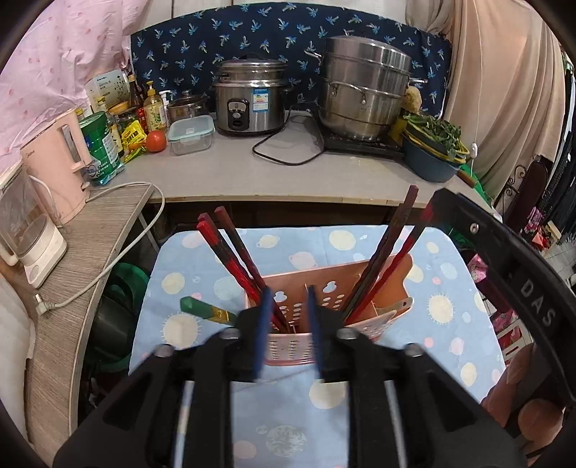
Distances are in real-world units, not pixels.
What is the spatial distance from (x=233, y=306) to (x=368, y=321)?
0.738 ft

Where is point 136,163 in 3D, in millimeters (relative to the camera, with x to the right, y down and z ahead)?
(-488, -224, 565)

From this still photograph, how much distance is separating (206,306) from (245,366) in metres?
0.044

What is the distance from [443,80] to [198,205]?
1131 mm

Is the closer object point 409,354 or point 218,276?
point 409,354

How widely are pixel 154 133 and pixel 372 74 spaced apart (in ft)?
2.234

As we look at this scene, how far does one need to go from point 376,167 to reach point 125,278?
81.1 centimetres

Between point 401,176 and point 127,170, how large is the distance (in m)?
0.842

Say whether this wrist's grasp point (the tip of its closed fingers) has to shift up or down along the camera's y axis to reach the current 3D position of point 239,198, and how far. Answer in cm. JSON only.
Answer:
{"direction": "up", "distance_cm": 11.0}

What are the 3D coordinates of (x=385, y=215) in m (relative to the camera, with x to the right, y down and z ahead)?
(0.329, -0.061, 0.705)

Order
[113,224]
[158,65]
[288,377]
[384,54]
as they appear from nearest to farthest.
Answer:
[288,377]
[113,224]
[384,54]
[158,65]

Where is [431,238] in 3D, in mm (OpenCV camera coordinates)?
(343, 12, 455)

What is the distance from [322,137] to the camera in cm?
61.8

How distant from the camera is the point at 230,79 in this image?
21.04 inches

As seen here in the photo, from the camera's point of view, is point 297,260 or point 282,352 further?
point 297,260

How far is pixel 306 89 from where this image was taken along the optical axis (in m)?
0.825

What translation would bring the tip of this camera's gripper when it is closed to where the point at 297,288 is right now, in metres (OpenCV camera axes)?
(0.010, 0.025, 0.103)

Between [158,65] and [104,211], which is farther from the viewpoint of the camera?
[158,65]

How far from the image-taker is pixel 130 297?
1.640ft

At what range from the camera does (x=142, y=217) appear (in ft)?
1.598

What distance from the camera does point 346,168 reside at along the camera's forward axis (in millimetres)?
579

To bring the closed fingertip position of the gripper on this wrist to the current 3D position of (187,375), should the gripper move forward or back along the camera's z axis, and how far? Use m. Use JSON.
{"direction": "back", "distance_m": 0.066}

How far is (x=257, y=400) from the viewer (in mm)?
233

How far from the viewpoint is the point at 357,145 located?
23.85 inches

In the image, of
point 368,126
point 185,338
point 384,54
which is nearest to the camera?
point 185,338

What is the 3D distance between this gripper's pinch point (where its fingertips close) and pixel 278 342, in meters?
0.087

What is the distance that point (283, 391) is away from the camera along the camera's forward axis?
0.244m
